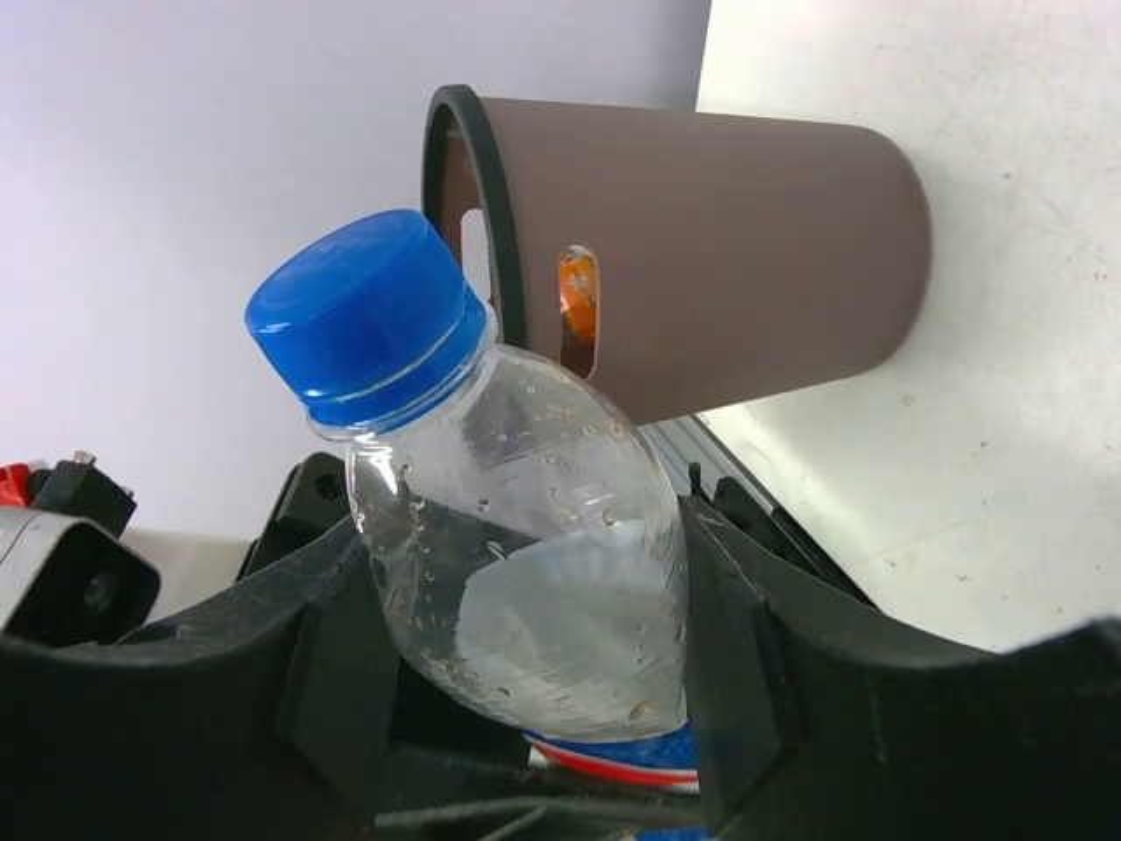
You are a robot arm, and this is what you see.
Q1. Which is the narrower of the two in the real world, the blue cap @ (368,323) or the bottle @ (515,507)? Return JSON.
A1. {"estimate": "blue cap"}

Q2. What 3D move in camera directions (left/right, up/down, forward/back) takes the blue cap @ (368,323) to the position of the bottle @ (515,507)? Give it in mm. Positive means right and up and forward. Return JSON.
A2. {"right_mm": 20, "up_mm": -28, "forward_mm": 15}

